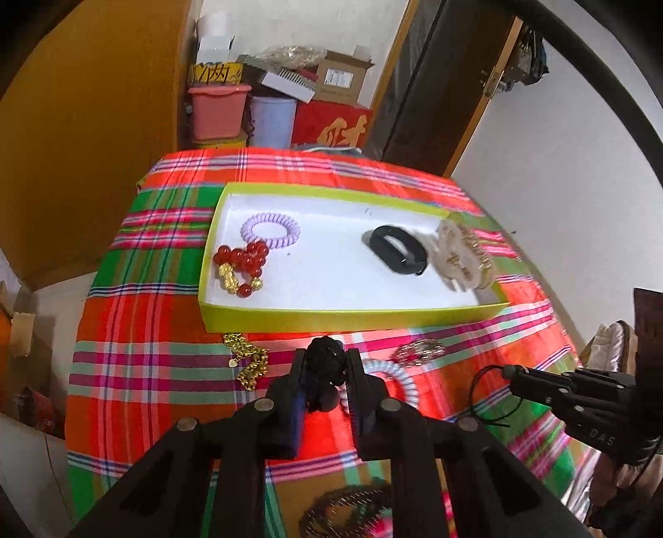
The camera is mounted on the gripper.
[request] What is the depth separation between pixel (154,303) and pixel (401,110), the farther of the two (m)?
[reply] about 1.296 meters
[request] Is pixel (480,231) out past 0.2 meters from the camera?
[reply] yes
[request] Compute the norm of the vector from pixel (176,242) to pixel (154,303). (in m)
[reply] about 0.069 meters
[request] Does pixel (176,242) lie beyond 0.1 meters of the camera?
[reply] yes
[request] Which is nearer in depth, pixel (187,428) or pixel (196,373)?
[reply] pixel (187,428)
[request] From pixel (187,428), how far is pixel (480,231) (m)?
[reply] about 0.459 meters
